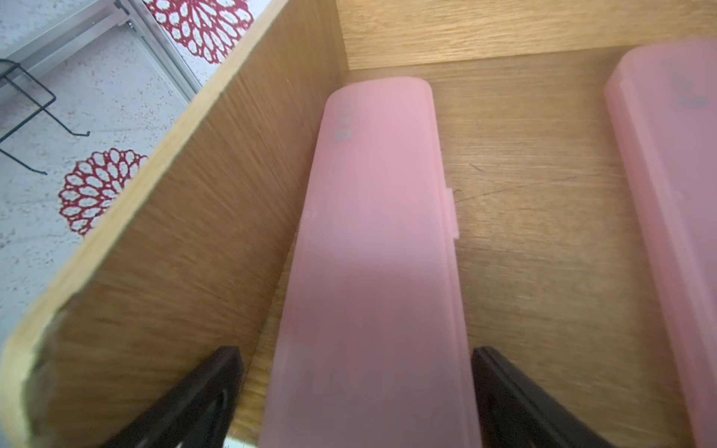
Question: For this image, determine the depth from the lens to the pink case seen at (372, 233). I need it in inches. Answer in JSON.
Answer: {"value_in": 4.5}

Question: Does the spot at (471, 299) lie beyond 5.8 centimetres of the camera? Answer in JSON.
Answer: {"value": true}

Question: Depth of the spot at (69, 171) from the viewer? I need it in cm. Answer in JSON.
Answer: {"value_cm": 41.9}

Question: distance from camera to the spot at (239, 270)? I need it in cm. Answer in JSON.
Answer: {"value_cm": 10.4}

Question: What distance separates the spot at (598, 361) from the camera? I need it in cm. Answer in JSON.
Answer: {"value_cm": 9.3}

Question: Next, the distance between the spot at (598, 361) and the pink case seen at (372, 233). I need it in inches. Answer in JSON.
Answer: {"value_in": 3.7}

